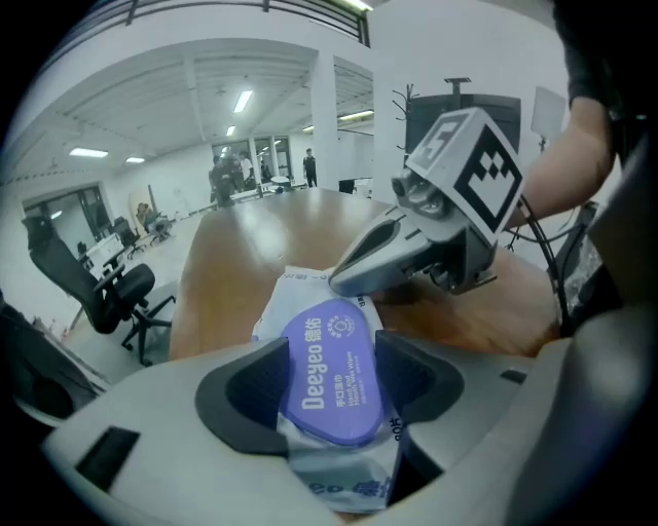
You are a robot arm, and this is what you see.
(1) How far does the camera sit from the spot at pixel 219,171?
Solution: 321.6 cm
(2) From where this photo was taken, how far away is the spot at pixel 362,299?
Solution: 15.8 cm
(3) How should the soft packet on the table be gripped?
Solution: Hold it gently by its sides so the soft packaging isn't crushed or torn.
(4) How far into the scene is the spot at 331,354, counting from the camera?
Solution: 10.8 cm
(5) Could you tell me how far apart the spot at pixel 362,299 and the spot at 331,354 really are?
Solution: 6.7 cm
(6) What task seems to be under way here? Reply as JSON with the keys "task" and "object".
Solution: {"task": "handling a packet with two grippers", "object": "pack of wipes"}
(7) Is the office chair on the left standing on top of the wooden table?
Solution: No, the chair is standing on the floor beside the table.
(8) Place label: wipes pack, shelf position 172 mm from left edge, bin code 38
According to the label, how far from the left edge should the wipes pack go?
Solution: 172 mm
